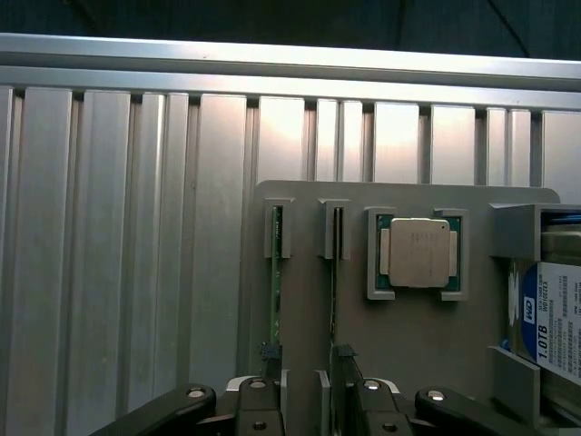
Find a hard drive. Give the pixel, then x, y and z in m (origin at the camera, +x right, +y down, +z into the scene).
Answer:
[555, 318], at (0.143, 0.052, 0.191)

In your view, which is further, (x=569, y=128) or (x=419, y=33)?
(x=419, y=33)

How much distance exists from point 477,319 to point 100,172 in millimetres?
271

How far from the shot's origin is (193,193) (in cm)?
24.4

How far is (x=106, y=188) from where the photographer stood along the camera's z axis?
0.240 meters

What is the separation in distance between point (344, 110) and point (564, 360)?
0.634 ft

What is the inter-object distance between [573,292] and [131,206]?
0.864 feet

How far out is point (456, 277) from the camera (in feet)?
0.740

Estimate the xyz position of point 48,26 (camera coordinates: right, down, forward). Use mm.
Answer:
(-740, -599, 1084)

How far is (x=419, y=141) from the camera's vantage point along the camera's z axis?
0.818 feet

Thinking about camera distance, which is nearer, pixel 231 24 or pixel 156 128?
pixel 156 128

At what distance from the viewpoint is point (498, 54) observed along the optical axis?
1.143m

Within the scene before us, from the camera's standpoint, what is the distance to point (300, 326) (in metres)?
0.232

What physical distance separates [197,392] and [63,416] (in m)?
0.206

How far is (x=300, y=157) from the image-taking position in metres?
0.244

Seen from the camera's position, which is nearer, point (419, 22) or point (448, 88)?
point (448, 88)

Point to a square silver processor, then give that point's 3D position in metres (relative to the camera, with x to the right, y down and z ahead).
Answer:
[418,252], at (0.080, 0.019, 0.222)

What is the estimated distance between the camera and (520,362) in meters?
0.208

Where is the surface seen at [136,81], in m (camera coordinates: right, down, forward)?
(-0.105, -0.096, 0.242)
